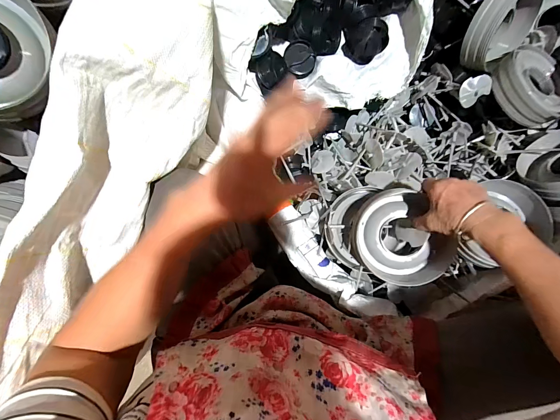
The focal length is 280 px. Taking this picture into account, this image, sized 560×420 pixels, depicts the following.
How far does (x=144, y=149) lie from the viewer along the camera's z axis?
348 mm

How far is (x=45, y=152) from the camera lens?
275mm

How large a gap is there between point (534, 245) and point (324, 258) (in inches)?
12.27

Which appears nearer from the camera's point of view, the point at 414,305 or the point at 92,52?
the point at 92,52

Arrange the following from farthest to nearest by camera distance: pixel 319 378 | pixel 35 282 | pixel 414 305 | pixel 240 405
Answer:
pixel 414 305 → pixel 35 282 → pixel 319 378 → pixel 240 405

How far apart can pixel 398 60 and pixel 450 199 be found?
372 millimetres

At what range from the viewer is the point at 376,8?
1.878 feet

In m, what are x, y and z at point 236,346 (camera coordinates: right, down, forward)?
(-0.038, 0.119, 0.246)

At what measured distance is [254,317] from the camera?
41.0 centimetres

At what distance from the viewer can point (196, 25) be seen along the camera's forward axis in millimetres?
304

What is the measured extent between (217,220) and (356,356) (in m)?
0.180

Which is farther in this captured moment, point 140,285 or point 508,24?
point 508,24

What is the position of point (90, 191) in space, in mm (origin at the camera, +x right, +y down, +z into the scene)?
(-220, -22, 326)

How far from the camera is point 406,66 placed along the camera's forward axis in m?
0.606

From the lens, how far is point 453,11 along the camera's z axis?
2.048ft

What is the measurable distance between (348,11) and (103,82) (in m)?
0.501

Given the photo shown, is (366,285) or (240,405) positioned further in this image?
(366,285)

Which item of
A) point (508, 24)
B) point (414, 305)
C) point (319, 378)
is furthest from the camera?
point (508, 24)

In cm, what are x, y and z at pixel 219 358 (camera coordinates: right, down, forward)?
(-5.1, 12.5, 23.6)

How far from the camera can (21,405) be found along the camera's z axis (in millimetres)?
195

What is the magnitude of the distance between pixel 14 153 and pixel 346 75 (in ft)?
1.812

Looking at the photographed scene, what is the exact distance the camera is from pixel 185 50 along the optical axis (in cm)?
31.0

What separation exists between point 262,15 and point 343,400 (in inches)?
22.36
